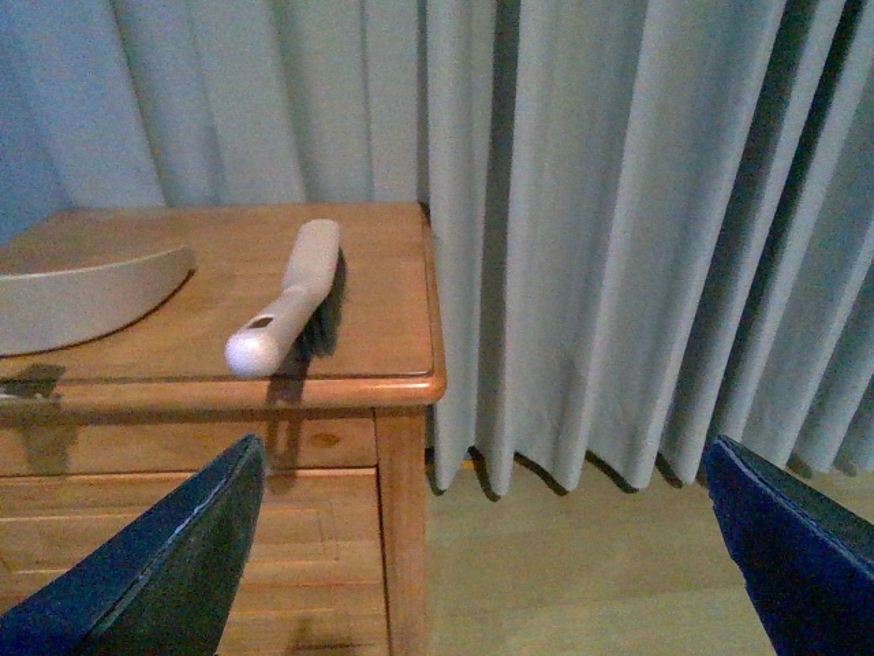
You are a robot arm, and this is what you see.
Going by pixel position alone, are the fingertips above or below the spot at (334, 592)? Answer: The fingertips appear above the spot at (334, 592) in the shot.
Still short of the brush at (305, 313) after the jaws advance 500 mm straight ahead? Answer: Nope
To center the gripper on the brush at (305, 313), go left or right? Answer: The answer is left.
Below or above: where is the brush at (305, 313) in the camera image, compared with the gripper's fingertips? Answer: In the camera image, the brush at (305, 313) is above the gripper's fingertips.
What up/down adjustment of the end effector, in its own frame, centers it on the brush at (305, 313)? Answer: Move 81 mm down.
